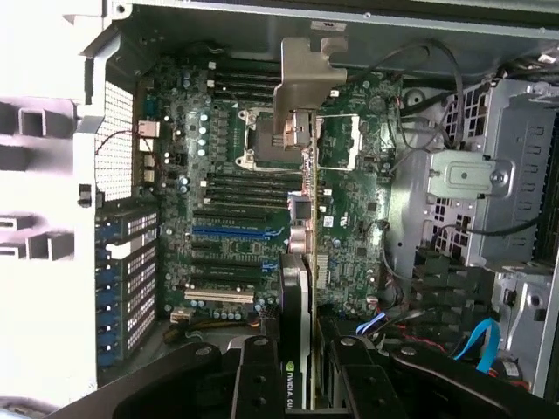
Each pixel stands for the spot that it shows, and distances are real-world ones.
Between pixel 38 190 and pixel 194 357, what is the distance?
45.1 centimetres

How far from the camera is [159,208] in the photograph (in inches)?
16.87

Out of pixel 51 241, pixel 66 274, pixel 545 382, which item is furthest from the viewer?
pixel 66 274

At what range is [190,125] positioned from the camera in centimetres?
41.4

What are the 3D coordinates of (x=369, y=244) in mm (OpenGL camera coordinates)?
(116, -40, -440)

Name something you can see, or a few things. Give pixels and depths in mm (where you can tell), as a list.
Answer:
- gpu [306,263]
- motherboard [219,183]: 421 mm

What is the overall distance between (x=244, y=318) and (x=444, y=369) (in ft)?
1.237

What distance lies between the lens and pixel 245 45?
374 mm

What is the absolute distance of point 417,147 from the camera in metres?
0.404

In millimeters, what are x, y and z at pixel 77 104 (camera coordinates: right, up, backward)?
(-253, 138, -428)

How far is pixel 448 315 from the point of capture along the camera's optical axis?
0.371m

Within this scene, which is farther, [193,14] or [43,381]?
[43,381]

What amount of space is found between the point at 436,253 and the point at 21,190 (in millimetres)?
511

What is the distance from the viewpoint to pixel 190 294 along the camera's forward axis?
43.1cm

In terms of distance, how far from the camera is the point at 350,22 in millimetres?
269

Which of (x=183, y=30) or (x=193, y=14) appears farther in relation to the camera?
(x=183, y=30)

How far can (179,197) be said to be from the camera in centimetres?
42.7

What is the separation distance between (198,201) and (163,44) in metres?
0.180
